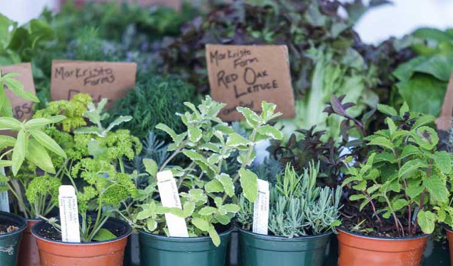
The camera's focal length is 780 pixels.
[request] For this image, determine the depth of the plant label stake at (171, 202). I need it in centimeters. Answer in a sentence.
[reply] Relative to the camera, the plant label stake at (171, 202) sits at a depth of 91.2 centimetres.
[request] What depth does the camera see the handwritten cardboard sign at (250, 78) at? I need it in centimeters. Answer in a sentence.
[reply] Relative to the camera, the handwritten cardboard sign at (250, 78) sits at a depth of 119.3 centimetres.
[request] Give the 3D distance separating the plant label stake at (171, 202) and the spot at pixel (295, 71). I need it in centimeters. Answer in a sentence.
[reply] From the plant label stake at (171, 202) to the spot at pixel (295, 71) it is 40.8 centimetres.
